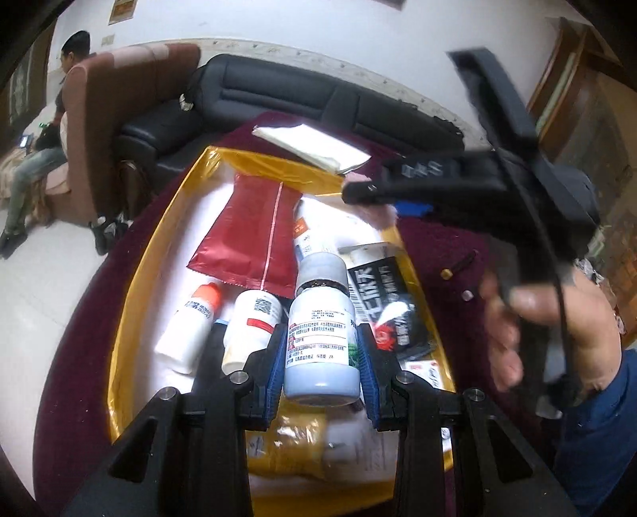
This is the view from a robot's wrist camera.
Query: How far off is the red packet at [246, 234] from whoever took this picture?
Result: The red packet at [246, 234] sits about 7.1 inches away.
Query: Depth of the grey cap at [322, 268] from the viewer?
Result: About 5.3 inches.
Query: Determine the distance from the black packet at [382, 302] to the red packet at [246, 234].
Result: Roughly 4.6 inches in a straight line.
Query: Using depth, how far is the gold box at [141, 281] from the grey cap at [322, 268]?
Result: That's roughly 4.5 inches.
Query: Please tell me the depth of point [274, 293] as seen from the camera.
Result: Maybe 6.5 inches.
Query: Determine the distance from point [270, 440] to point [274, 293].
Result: Around 3.8 inches, point to point.
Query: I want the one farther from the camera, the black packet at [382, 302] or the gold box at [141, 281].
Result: The black packet, it's more distant.
